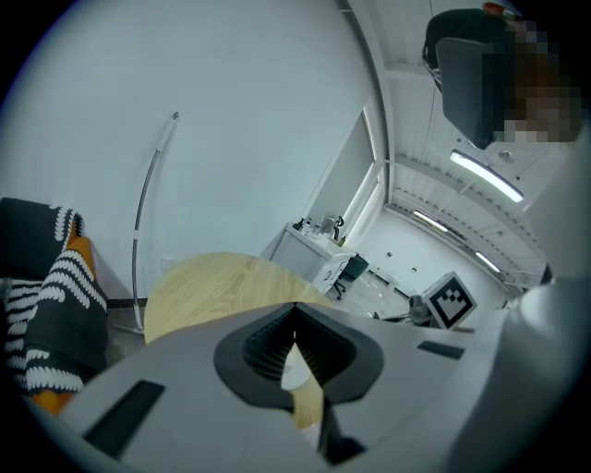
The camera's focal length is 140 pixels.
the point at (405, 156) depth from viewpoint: 1918 mm
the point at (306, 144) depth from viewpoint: 891 mm
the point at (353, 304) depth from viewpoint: 2170 mm
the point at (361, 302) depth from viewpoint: 2351 mm
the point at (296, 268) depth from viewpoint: 1121 mm
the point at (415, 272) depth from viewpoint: 3754 mm
